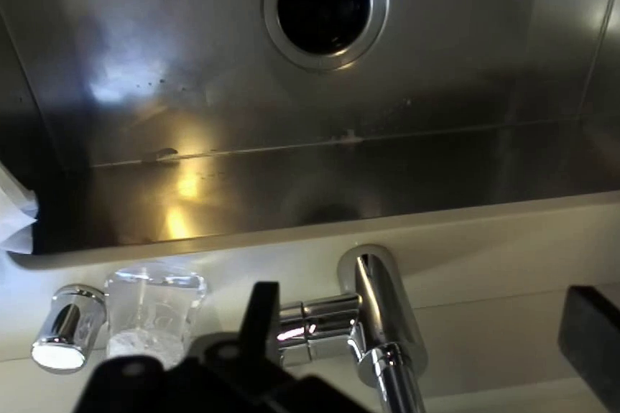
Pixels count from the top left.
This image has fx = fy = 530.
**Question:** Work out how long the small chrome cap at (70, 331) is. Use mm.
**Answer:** 72 millimeters.

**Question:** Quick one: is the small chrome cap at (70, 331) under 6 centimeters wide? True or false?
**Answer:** True.

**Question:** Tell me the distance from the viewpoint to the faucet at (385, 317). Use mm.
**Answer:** 393 millimeters.

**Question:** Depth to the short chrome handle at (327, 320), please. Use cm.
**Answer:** 39.7 centimeters.

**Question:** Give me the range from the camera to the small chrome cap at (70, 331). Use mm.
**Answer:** 408 millimeters.

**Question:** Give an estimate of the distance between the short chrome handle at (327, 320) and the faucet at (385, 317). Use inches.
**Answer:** 1.7 inches.

